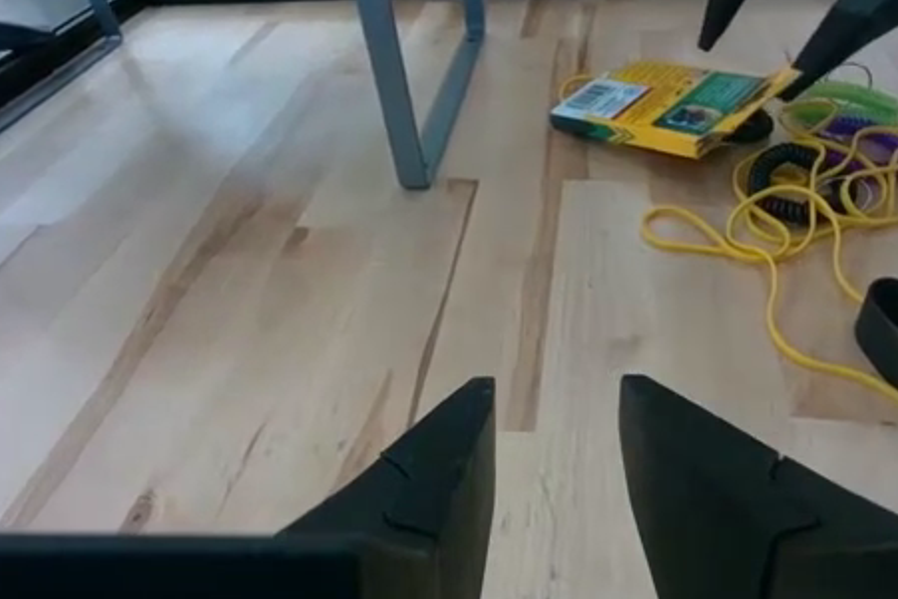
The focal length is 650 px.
Which side would I find the raised grey stand at (387, 62) on relative to my fingers, left or right? -> left
In the tool frame, what's the up-or-down component of the offset to the raised grey stand at (387, 62) from the tool axis, in inches? Round it. -> up by 2 inches
what's the forward distance to the raised grey stand at (387, 62) from the fingertips along the approach axis
Use inches. Round it. -> about 8 inches
